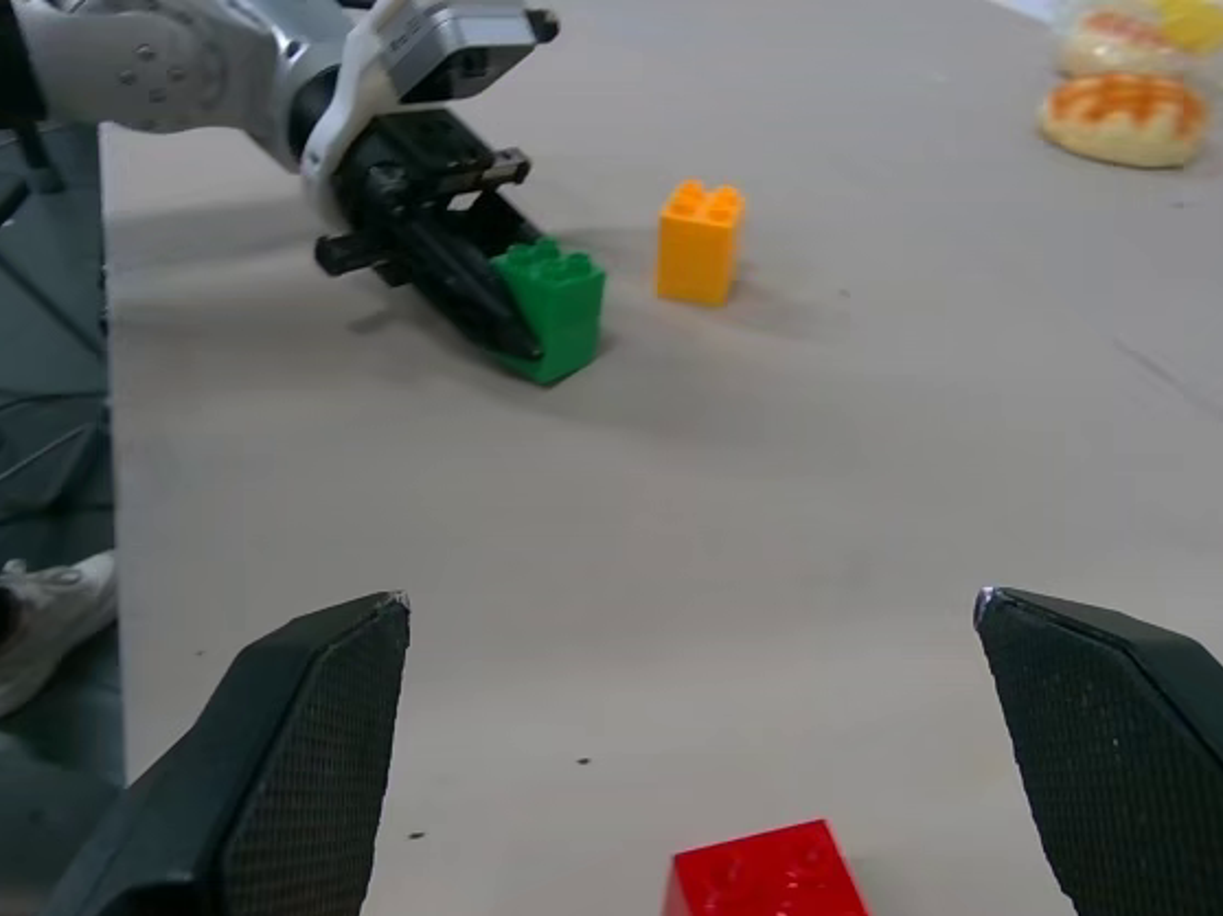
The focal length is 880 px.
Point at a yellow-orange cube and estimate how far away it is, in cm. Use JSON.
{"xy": [698, 246], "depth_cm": 35.4}
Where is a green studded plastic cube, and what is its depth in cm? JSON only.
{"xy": [557, 285], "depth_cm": 30.3}
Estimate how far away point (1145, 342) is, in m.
0.368
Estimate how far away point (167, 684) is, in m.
0.220
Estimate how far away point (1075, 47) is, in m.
0.644
